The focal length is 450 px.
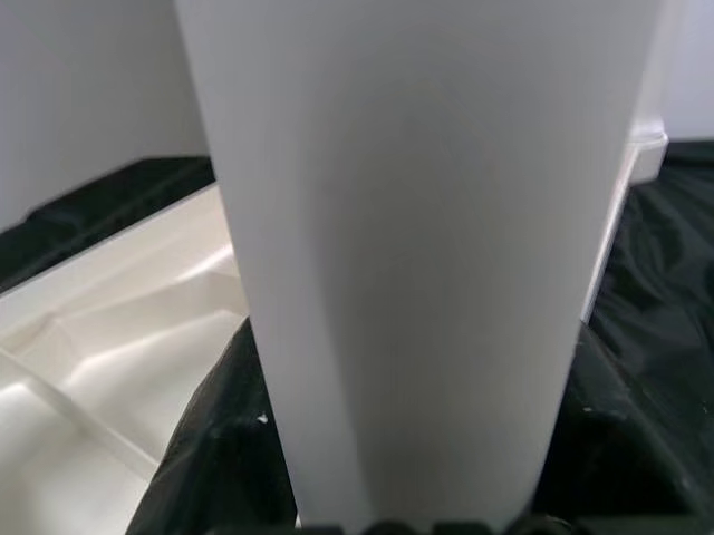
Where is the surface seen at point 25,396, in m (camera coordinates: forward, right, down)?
(0.245, -0.183, 0.073)

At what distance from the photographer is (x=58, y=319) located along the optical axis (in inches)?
11.68

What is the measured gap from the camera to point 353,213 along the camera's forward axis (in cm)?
5.1

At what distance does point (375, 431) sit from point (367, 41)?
0.04 metres

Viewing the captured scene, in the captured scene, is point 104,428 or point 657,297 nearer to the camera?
point 104,428

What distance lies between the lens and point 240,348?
0.227ft

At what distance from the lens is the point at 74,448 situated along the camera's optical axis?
217 millimetres

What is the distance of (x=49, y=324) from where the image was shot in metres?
0.29

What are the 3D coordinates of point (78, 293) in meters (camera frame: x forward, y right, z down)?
(0.315, -0.198, 0.022)

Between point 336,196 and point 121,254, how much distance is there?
352mm

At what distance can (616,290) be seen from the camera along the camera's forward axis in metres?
0.34

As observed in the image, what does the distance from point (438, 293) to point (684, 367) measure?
0.910 ft

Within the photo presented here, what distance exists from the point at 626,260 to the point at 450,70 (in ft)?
1.34

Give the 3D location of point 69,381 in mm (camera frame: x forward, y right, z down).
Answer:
(253, -164, 67)

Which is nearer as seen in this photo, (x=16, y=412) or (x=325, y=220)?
(x=325, y=220)

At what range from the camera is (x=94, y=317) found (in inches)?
11.87

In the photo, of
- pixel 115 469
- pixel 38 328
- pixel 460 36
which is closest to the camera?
pixel 460 36

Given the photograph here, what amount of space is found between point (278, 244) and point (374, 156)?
0.65 inches

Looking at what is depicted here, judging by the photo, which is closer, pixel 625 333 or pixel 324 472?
pixel 324 472

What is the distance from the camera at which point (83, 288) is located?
0.32 metres

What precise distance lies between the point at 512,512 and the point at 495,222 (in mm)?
40

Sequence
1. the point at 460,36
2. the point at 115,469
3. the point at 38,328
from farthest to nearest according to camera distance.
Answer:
the point at 38,328 → the point at 115,469 → the point at 460,36

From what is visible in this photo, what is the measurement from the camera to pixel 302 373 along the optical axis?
0.190ft
